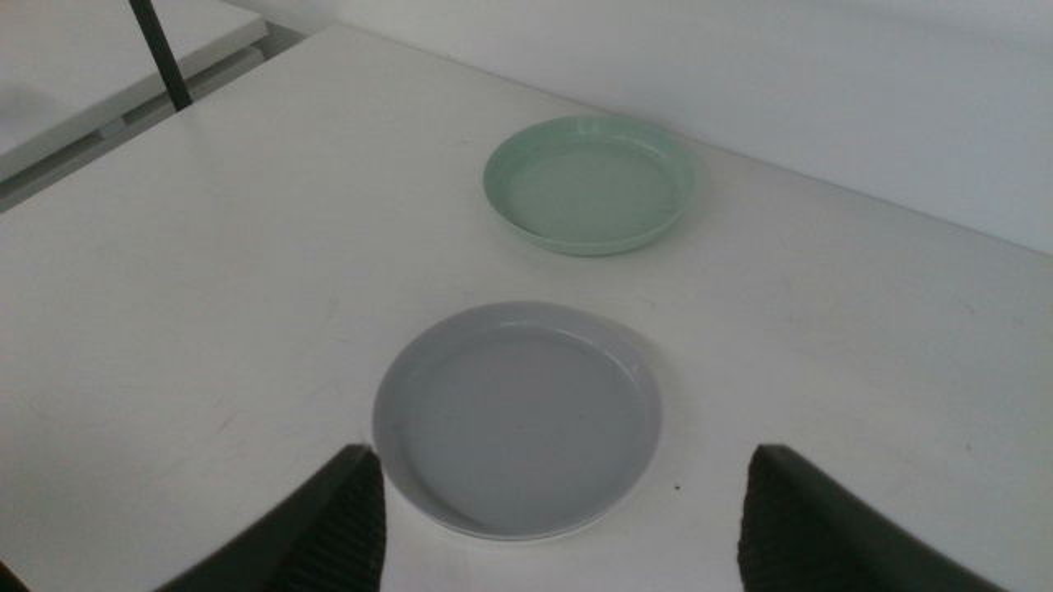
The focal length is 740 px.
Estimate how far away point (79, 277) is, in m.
0.614
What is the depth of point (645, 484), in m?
0.464
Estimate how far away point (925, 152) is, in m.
0.597
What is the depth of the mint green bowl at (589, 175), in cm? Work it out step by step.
Real size ≈ 17.5 cm
Edge pixels: (484, 185), (693, 185)
Size in pixels = 693 - 484 = 209 px
Depth = focal length × real size / size in pixels = 740 × 17.5 / 209 = 62.0 cm
